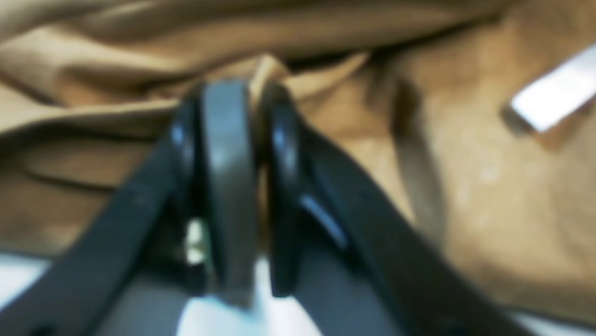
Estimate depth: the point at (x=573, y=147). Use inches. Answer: 4.5 inches
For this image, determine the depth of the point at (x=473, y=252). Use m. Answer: 0.114 metres
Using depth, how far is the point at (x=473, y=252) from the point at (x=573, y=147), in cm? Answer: 3.2 centimetres
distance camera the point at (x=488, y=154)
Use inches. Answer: 4.7 inches
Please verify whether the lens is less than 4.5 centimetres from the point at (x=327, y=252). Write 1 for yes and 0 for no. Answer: 0
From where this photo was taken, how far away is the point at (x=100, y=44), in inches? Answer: 4.6 inches
